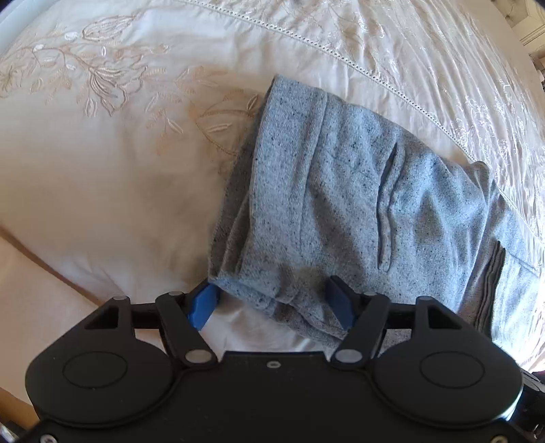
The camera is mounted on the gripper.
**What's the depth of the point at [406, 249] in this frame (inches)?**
7 in.

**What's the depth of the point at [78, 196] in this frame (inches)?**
6 in.

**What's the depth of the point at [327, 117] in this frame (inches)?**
6 in.

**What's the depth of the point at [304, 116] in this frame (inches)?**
6 in.

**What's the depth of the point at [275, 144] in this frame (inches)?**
6 in.

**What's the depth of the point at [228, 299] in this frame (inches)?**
7 in.

